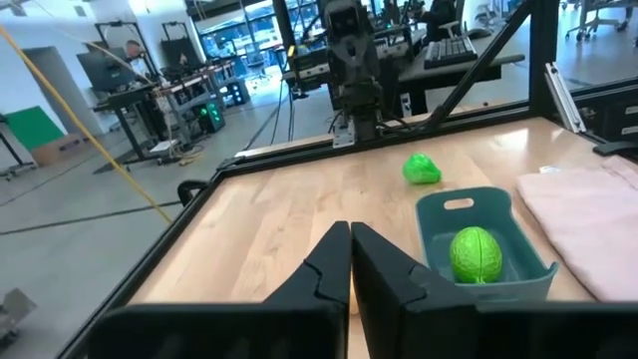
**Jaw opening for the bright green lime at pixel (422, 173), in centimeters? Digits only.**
5.5

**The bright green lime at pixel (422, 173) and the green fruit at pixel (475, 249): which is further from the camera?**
bright green lime

